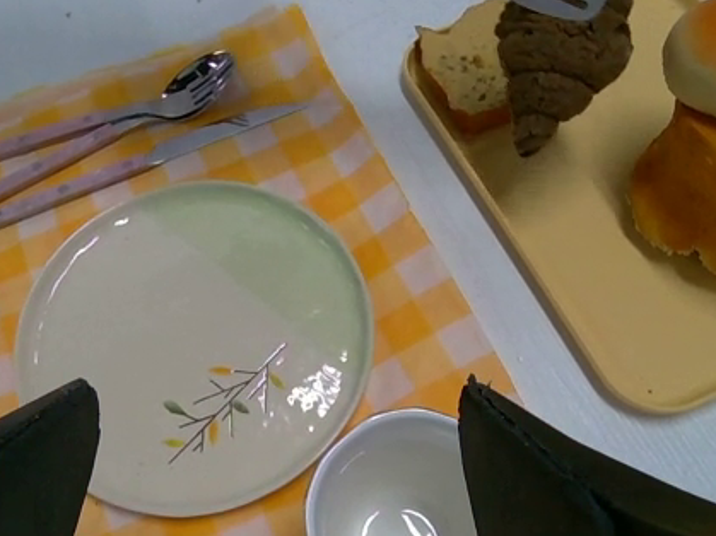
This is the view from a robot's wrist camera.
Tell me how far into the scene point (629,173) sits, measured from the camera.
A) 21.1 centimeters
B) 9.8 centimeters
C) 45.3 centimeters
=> C)
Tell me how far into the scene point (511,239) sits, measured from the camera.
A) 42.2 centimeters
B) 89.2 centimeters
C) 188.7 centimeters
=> A)
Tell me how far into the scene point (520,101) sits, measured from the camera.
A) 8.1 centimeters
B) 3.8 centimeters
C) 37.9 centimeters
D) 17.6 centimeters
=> C)
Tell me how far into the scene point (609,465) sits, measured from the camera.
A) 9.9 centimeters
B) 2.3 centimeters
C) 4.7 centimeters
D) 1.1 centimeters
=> A)
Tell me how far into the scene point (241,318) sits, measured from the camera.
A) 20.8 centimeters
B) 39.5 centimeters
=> B)
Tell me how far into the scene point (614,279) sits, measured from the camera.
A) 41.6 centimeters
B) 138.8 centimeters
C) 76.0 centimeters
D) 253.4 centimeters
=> A)
